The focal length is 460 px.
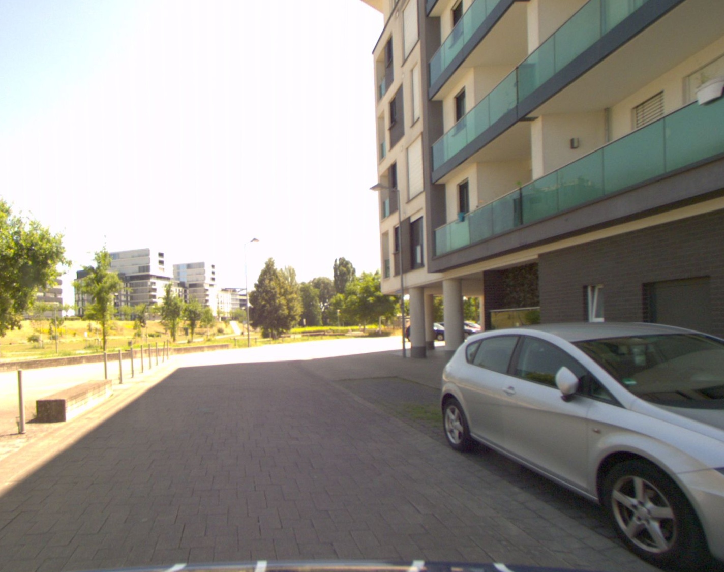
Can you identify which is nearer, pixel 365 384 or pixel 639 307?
pixel 639 307

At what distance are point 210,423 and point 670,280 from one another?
807 cm

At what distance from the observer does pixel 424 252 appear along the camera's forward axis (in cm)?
1907

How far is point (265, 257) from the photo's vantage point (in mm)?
44278

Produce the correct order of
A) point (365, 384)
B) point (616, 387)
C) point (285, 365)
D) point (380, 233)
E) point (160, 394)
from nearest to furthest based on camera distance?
1. point (616, 387)
2. point (160, 394)
3. point (365, 384)
4. point (285, 365)
5. point (380, 233)

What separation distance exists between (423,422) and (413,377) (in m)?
5.78

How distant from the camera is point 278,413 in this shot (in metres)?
8.28

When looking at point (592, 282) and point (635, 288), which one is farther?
point (592, 282)

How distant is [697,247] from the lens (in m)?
8.69

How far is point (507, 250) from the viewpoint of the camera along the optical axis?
12.6m

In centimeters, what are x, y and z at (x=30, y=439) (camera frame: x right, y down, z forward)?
(-514, 236, 609)

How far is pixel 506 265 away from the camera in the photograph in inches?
535

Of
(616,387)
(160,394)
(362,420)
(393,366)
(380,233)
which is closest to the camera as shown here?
(616,387)

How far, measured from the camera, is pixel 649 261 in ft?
31.1

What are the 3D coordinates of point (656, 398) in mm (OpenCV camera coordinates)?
(2663, 1098, 4997)

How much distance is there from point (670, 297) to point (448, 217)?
845cm

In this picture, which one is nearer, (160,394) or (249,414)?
(249,414)

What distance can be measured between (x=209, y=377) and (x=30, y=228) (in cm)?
997

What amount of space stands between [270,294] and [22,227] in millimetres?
27152

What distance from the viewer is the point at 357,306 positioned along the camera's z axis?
171 ft

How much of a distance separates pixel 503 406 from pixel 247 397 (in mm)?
6816

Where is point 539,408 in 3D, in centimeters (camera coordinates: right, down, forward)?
(138, 102, 413)

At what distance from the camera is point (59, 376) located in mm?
13757
